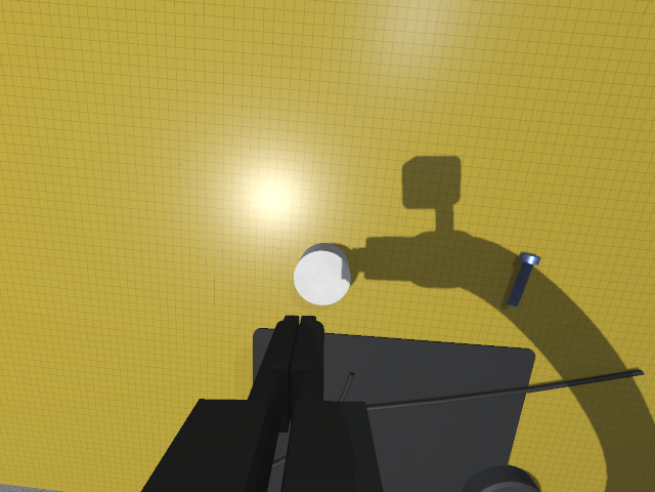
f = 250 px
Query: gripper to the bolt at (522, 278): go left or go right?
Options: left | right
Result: right
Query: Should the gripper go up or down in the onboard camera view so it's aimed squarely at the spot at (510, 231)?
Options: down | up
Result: up
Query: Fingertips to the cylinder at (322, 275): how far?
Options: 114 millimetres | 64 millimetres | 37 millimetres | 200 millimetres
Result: 114 millimetres
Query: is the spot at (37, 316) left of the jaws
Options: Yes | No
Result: Yes
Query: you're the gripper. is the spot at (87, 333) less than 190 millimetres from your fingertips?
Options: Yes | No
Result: No
